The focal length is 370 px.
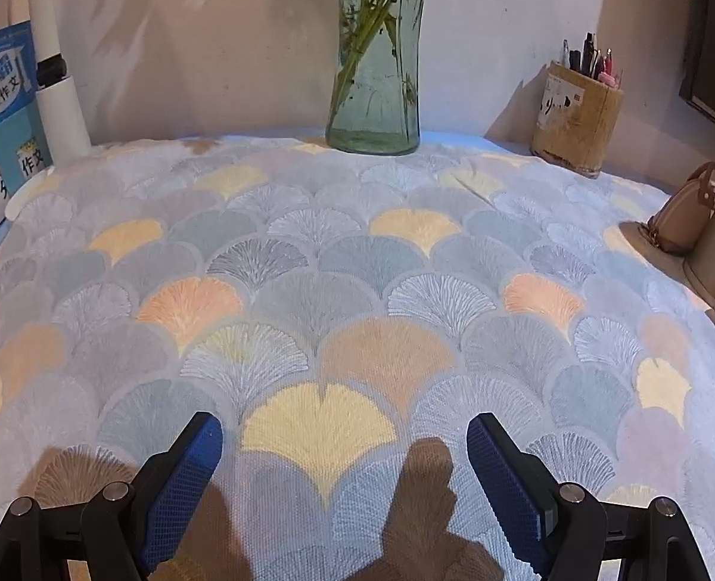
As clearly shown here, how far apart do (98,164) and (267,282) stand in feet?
0.765

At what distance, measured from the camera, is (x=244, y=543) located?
0.095 m

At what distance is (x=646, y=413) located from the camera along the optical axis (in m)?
0.137

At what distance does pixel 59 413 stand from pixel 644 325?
0.327 metres

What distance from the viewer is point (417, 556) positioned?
0.096 metres

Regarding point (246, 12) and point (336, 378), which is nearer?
point (336, 378)

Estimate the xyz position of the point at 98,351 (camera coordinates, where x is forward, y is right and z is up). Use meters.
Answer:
(0.143, -0.125, -0.027)

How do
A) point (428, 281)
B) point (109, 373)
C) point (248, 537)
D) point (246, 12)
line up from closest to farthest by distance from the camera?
point (248, 537) < point (109, 373) < point (428, 281) < point (246, 12)

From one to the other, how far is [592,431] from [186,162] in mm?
347

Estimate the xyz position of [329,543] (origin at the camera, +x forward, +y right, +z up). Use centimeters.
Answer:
(9.8, -0.8, -8.2)

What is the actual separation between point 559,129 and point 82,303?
453 millimetres

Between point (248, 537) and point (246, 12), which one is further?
point (246, 12)

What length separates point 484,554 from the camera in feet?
0.315

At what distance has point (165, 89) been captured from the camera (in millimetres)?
319

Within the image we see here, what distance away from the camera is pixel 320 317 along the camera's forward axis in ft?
0.557

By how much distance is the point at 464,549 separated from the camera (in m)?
0.098

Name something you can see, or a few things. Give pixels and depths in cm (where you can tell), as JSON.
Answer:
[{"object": "fan-patterned cloth", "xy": [345, 290], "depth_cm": 18.4}, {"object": "glass vase", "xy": [375, 99]}]

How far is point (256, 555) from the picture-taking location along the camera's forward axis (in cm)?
9.2
